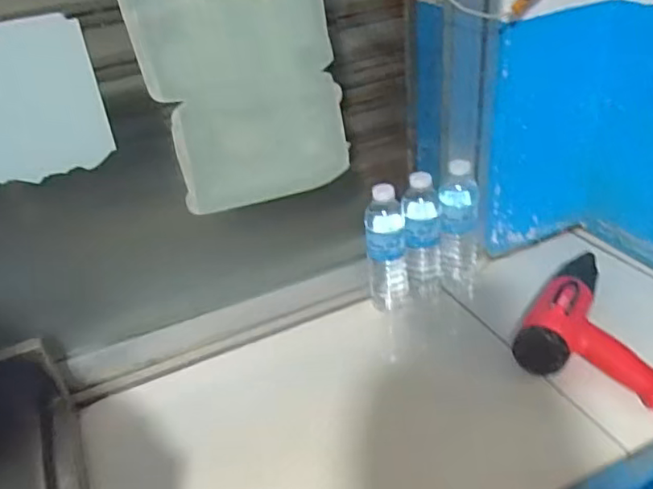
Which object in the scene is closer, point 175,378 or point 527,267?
point 175,378

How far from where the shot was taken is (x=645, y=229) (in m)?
0.970

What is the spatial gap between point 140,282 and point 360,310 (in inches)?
13.43

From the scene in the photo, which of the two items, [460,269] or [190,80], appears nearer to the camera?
[190,80]

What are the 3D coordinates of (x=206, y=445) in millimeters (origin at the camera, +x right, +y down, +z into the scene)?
(-157, 264, 765)

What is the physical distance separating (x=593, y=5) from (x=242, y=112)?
555mm

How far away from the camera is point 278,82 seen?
75.7cm

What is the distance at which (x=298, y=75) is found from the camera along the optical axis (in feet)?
2.506

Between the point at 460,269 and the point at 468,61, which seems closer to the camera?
the point at 468,61

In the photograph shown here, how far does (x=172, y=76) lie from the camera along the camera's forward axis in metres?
0.702

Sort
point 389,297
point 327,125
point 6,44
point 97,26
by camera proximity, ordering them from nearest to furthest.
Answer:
1. point 6,44
2. point 97,26
3. point 327,125
4. point 389,297

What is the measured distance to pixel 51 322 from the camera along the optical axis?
77.2 cm

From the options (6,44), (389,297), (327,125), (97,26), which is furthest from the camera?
(389,297)

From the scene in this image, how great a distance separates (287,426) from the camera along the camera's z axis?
0.796 m

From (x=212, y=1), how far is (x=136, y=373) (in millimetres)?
508

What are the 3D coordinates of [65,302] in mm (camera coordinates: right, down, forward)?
(-344, 77, 778)

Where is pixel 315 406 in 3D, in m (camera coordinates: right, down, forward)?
(-0.016, 0.228, 0.820)

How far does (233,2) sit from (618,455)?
684 millimetres

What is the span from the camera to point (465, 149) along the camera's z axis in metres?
0.924

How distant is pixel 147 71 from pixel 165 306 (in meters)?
0.334

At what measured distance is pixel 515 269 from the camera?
101.4 cm

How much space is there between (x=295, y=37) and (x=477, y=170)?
1.233ft

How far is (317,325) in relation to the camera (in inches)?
37.32
